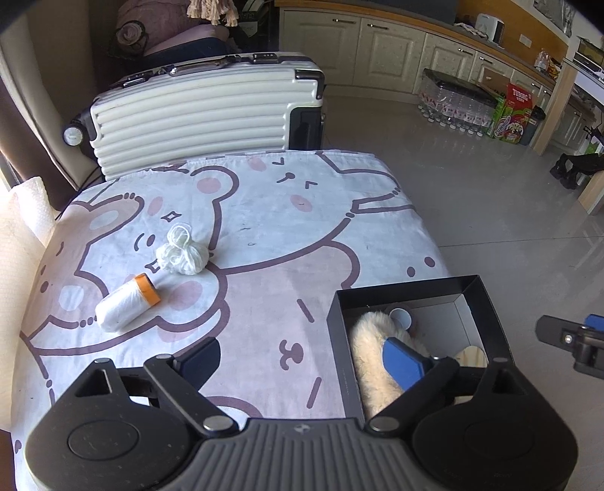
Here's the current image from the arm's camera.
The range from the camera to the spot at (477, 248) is 61.6 centimetres.
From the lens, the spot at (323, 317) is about 30.6 centimetres away.
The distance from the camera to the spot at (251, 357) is 27.8 centimetres.
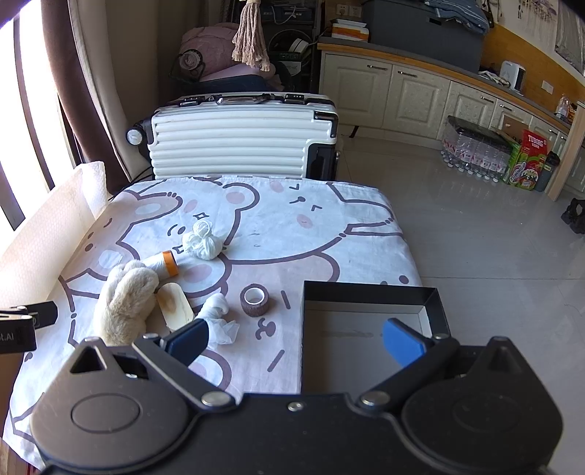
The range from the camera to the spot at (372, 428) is 4.7 centimetres.
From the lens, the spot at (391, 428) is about 4.6 centimetres away.
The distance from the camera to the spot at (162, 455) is 3.5 centimetres.
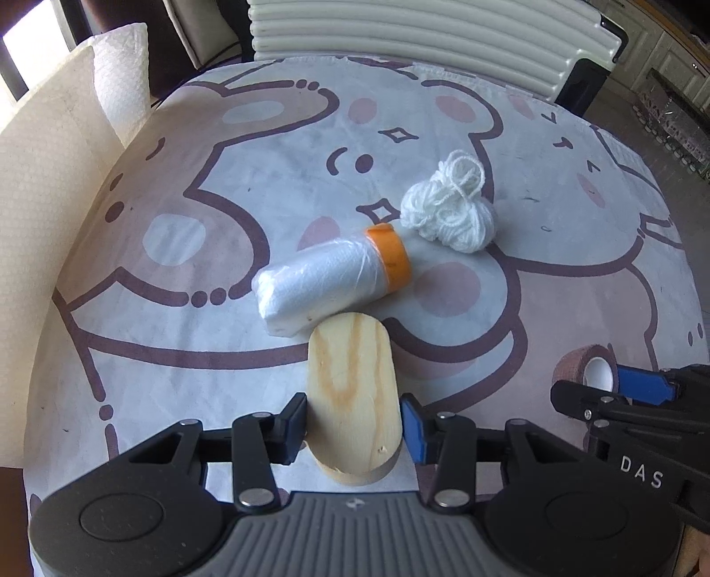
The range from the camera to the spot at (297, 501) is 6.1 centimetres.
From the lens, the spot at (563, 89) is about 29.1 centimetres away.
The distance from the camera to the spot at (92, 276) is 21.2 centimetres.
